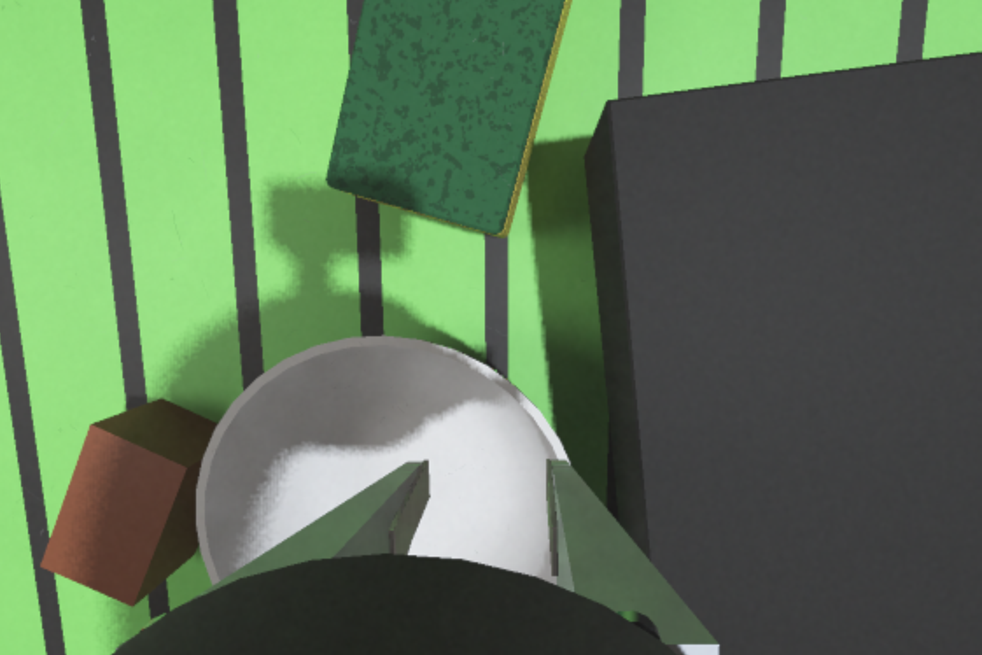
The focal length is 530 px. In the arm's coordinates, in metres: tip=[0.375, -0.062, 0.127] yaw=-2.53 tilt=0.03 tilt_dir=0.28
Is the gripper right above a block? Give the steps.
Block: pixel (132, 501)
Going straight down, the gripper lands at: (507, 399)
Gap right in the picture ~ -0.133 m
Gap up in the picture ~ -0.035 m
Picture right, in the arm's axes = (cos(yaw), sin(yaw)) = (cos(-2.53), sin(-2.53)) = (-0.819, -0.574)
Picture up, in the arm's axes = (-sin(yaw), cos(yaw)) = (0.574, -0.819)
Move = gap right * picture right + gap up * picture up = -0.133 * (-0.819, -0.574) + (-0.035) * (0.574, -0.819) = (0.089, 0.105) m
New position = tip + move = (0.375, -0.062) + (0.089, 0.105) = (0.464, 0.043) m
Length of the move = sqrt(0.089**2 + 0.105**2) = 0.138 m
Lined up (within 0.02 m)? 0.138 >= 0.02, so no
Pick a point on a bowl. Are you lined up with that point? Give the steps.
Bowl: pixel (364, 433)
Going straight down, the gripper lands at: (507, 399)
Gap right in the picture ~ -0.059 m
Gap up in the picture ~ -0.020 m
Picture right, in the arm's axes = (cos(yaw), sin(yaw)) = (cos(-2.53), sin(-2.53)) = (-0.819, -0.574)
Picture up, in the arm's axes = (-sin(yaw), cos(yaw)) = (0.574, -0.819)
Move = gap right * picture right + gap up * picture up = -0.059 * (-0.819, -0.574) + (-0.020) * (0.574, -0.819) = (0.037, 0.050) m
New position = tip + move = (0.375, -0.062) + (0.037, 0.050) = (0.412, -0.012) m
Length of the move = sqrt(0.037**2 + 0.050**2) = 0.062 m
Lined up (within 0.02 m)? 0.062 >= 0.02, so no
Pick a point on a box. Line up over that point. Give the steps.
Box: pixel (860, 384)
Going straight down, the gripper lands at: (507, 399)
Gap right in the picture ~ 0.094 m
Gap up in the picture ~ 0.017 m
Picture right, in the arm's axes = (cos(yaw), sin(yaw)) = (cos(-2.53), sin(-2.53)) = (-0.819, -0.574)
Picture up, in the arm's axes = (-sin(yaw), cos(yaw)) = (0.574, -0.819)
Move = gap right * picture right + gap up * picture up = 0.094 * (-0.819, -0.574) + 0.017 * (0.574, -0.819) = (-0.067, -0.068) m
New position = tip + move = (0.375, -0.062) + (-0.067, -0.068) = (0.308, -0.130) m
Length of the move = sqrt((-0.067)**2 + (-0.068)**2) = 0.095 m
Already lined up (within 0.02 m)? 0.095 >= 0.02, so no
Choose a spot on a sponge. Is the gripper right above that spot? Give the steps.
Sponge: pixel (454, 67)
Going straight down, the gripper lands at: (507, 399)
Gap right in the picture ~ -0.014 m
Gap up in the picture ~ 0.107 m
Picture right, in the arm's axes = (cos(yaw), sin(yaw)) = (cos(-2.53), sin(-2.53)) = (-0.819, -0.574)
Picture up, in the arm's axes = (-sin(yaw), cos(yaw)) = (0.574, -0.819)
Move = gap right * picture right + gap up * picture up = -0.014 * (-0.819, -0.574) + 0.107 * (0.574, -0.819) = (0.073, -0.080) m
New position = tip + move = (0.375, -0.062) + (0.073, -0.080) = (0.448, -0.142) m
Length of the move = sqrt(0.073**2 + (-0.080)**2) = 0.108 m
Lined up (within 0.02 m)? 0.108 >= 0.02, so no
